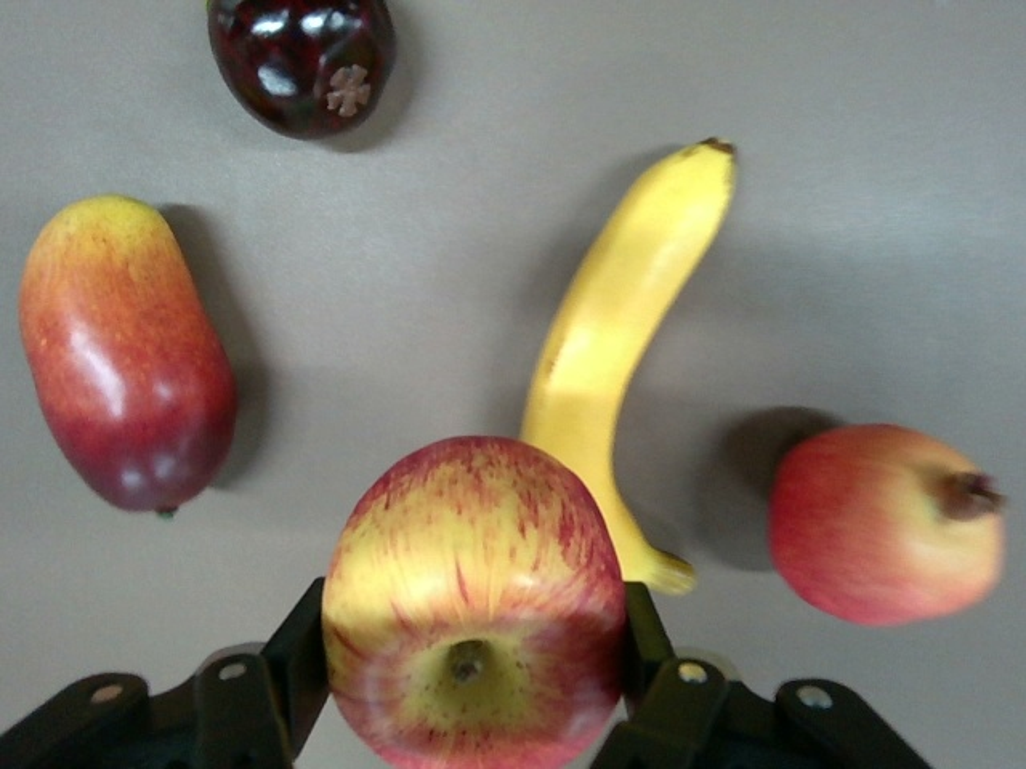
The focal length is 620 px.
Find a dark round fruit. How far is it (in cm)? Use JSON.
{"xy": [305, 63], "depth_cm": 19.8}
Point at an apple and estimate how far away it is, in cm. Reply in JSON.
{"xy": [475, 609], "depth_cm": 12.0}
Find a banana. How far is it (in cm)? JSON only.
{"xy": [653, 241], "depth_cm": 22.2}
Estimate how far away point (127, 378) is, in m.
0.22
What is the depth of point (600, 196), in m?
0.25
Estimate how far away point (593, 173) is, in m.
0.25
